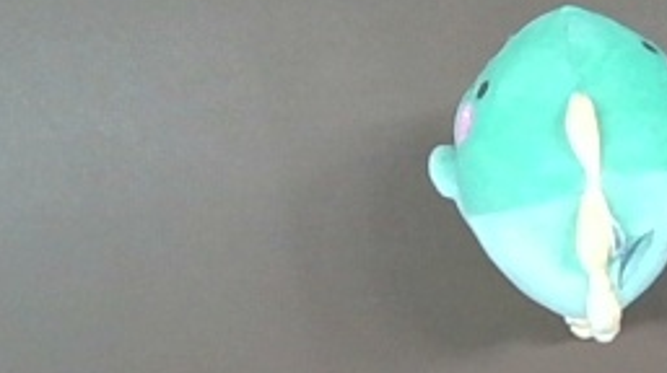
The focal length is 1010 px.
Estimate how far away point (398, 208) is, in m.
0.568
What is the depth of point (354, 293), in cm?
57.6
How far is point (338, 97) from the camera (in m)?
0.562
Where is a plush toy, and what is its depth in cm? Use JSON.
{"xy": [572, 167], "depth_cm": 38.2}
